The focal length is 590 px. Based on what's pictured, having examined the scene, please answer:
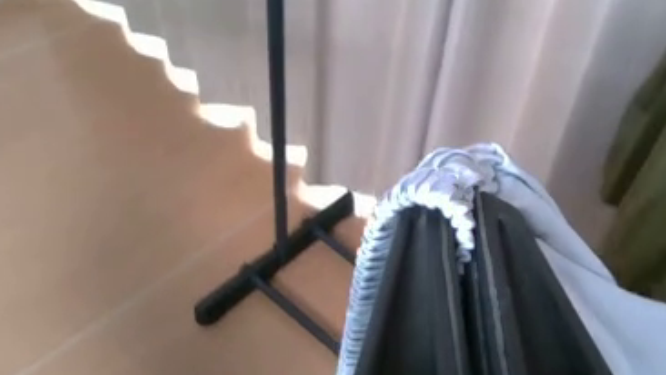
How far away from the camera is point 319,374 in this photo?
100.6 cm

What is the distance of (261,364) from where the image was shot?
102.0cm

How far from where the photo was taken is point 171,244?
1.20 m

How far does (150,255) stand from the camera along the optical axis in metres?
1.18

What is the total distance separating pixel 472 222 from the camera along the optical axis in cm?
10.0

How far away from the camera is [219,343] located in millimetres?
1049
